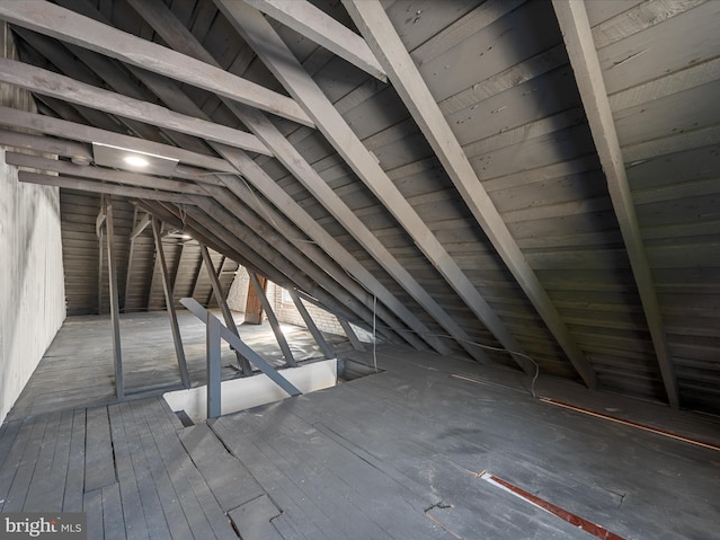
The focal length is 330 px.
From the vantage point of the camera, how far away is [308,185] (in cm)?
248

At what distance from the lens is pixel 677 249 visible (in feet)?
5.94

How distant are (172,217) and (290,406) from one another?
11.6 feet

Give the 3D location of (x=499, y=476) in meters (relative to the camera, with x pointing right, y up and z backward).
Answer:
(0.84, -1.24, -1.99)

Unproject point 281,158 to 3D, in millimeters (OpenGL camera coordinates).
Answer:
(-560, 790, -2352)

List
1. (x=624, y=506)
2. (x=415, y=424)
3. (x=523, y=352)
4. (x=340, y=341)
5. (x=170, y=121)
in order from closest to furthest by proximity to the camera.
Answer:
(x=624, y=506) < (x=170, y=121) < (x=415, y=424) < (x=523, y=352) < (x=340, y=341)

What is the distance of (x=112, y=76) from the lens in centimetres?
251

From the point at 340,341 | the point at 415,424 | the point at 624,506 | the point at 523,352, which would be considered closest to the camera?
the point at 624,506

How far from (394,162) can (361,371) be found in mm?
3067

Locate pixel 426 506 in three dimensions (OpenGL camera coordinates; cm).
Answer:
(35, -123, -172)

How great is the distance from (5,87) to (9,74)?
1725 mm

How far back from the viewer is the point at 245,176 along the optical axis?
2.80 meters

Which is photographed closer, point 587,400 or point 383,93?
point 383,93

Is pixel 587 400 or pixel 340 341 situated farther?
pixel 340 341

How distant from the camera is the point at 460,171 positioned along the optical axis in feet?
6.08

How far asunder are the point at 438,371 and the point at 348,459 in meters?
2.04

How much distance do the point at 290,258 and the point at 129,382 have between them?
7.16 ft

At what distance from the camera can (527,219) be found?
210cm

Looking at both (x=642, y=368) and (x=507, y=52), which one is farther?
(x=642, y=368)

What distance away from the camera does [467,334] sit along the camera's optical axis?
3827 millimetres

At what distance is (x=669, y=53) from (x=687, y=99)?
0.67 feet

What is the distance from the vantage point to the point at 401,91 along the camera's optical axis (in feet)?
5.08

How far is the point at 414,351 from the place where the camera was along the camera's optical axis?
15.9ft
